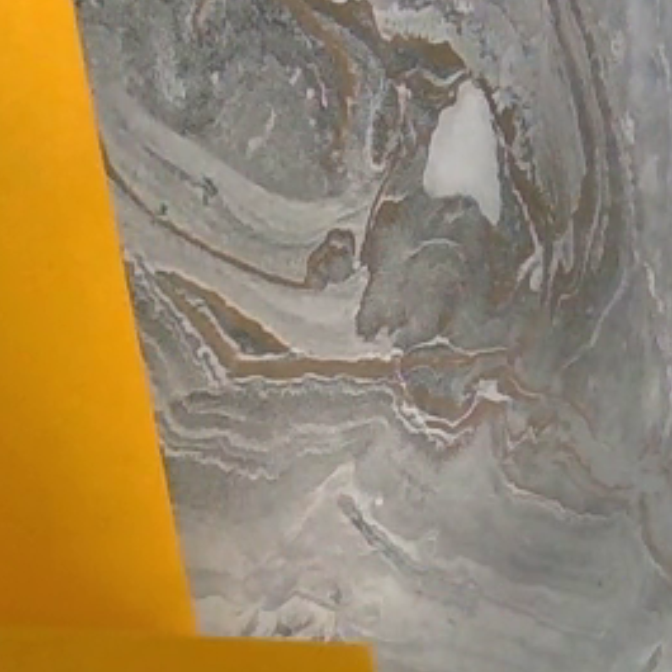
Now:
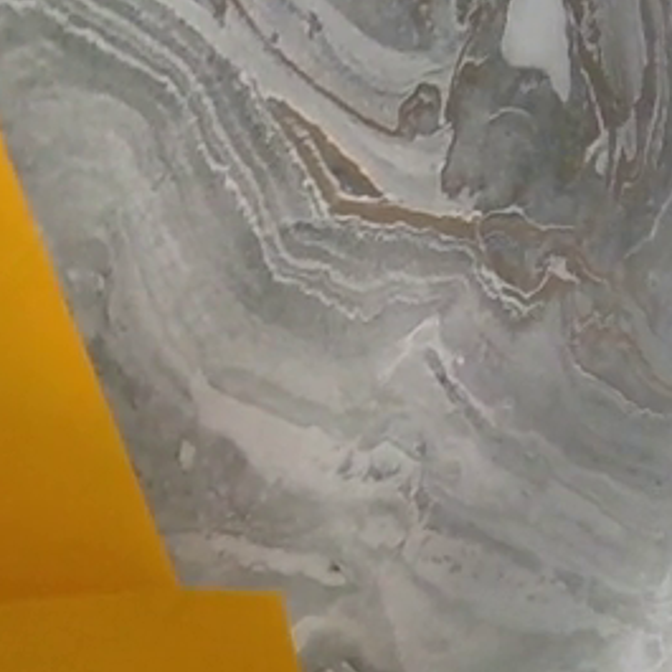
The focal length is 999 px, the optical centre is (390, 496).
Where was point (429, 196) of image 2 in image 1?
[343, 342]
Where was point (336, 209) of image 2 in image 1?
[235, 372]
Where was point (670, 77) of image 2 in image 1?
[612, 182]
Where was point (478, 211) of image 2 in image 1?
[397, 349]
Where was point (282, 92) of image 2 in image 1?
[173, 263]
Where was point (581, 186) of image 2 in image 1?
[514, 305]
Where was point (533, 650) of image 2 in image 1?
out of view
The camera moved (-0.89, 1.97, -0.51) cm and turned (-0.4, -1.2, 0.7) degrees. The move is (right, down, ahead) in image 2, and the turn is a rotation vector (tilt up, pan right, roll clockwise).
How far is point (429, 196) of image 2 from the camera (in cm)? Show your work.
In image 1: (343, 342)
Lens distortion: small
Without the rotation = (343, 342) rotated by (0.4, 1.2, -0.7) degrees = (362, 335)
Shift in y = 335 - 196 = 139 px
Pixels from centre = 335 - 496 = -161 px
Depth = (focal length · move down - pixels from centre · move ahead) / shift = (999 · 1.97 - (-161) · (-0.51)) / 139 = (1968.03 - 82.11) / 139 = 1885.92 / 139 = 13.6 cm
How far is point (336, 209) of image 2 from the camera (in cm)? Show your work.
In image 1: (235, 372)
Lens distortion: small
Without the rotation = (235, 372) rotated by (0.4, 1.2, -0.7) degrees = (255, 367)
Shift in y = 367 - 209 = 158 px
Pixels from centre = 367 - 496 = -129 px
Depth = (focal length · move down - pixels from centre · move ahead) / shift = (999 · 1.97 - (-129) · (-0.51)) / 158 = (1968.03 - 65.79) / 158 = 1902.24 / 158 = 12.0 cm
